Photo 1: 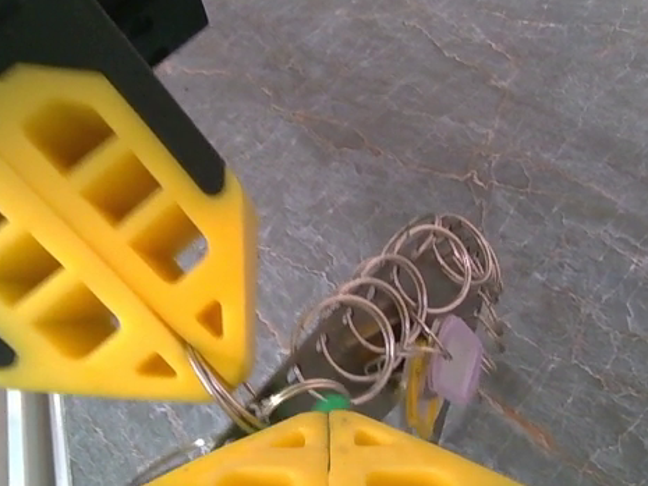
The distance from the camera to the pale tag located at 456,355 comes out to 0.129 meters.
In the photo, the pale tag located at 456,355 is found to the right of the gripper.
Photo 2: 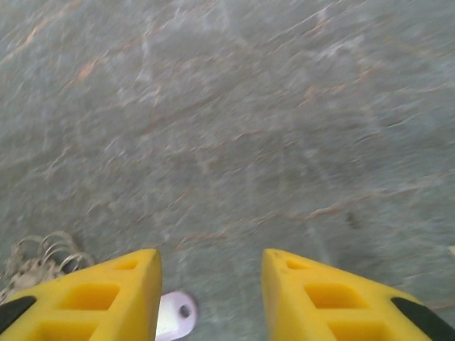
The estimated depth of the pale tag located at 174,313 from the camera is 0.170 meters.
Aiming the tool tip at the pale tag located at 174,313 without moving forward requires 0.020 meters left and 0.084 meters down.
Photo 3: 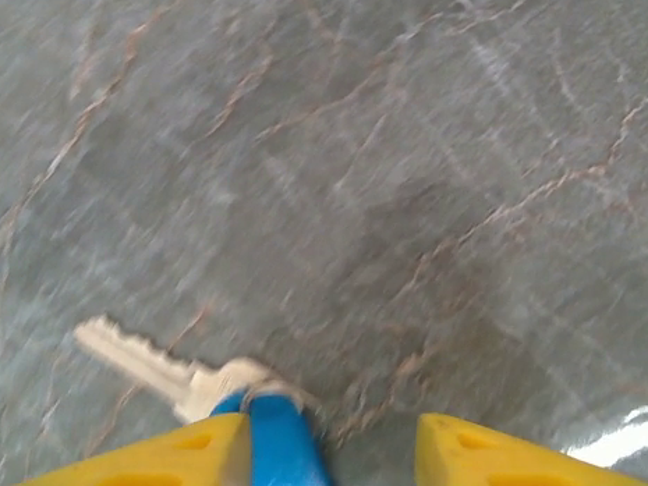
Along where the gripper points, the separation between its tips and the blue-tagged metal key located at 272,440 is 0.011 meters.
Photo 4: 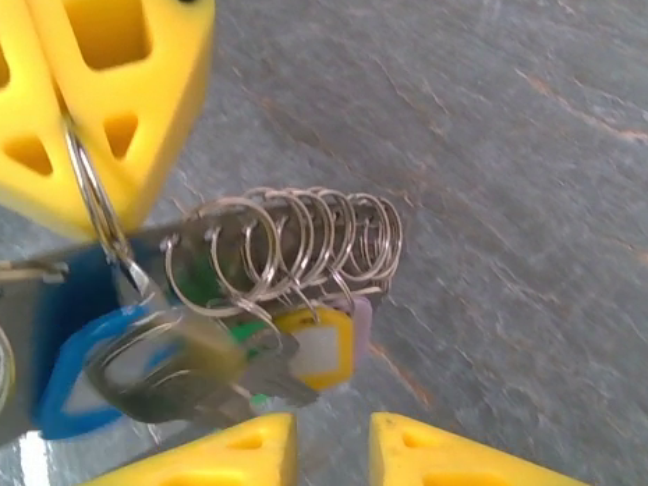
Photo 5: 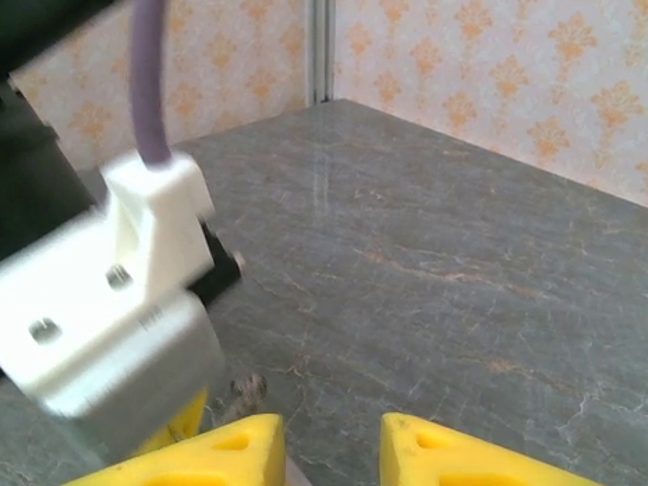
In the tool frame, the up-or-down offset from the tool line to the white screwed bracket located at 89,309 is 0.001 meters up.
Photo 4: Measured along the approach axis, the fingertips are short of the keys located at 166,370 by 0.010 meters.
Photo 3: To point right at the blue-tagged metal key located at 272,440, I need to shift 0.012 meters left and 0.012 meters down.
